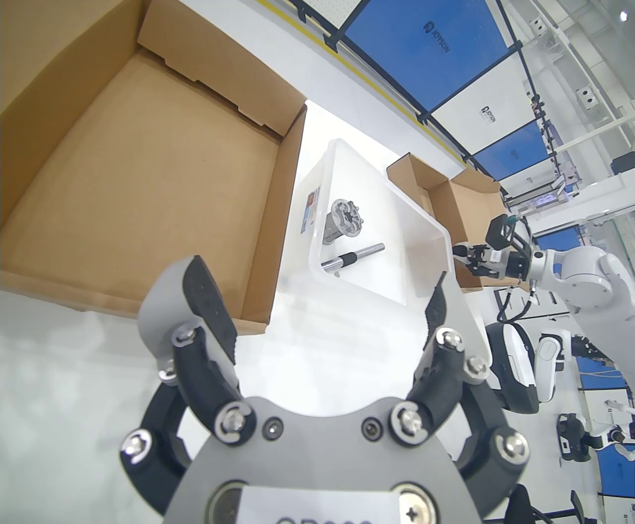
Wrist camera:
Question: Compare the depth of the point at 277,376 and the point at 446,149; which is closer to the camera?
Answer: The point at 277,376.

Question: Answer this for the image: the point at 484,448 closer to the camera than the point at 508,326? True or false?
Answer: True.

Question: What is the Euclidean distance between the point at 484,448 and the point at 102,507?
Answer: 0.27 m.

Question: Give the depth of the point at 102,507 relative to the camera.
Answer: 0.16 m.

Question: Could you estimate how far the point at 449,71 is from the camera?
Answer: 2.22 m.

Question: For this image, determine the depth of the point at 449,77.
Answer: 2.28 m.

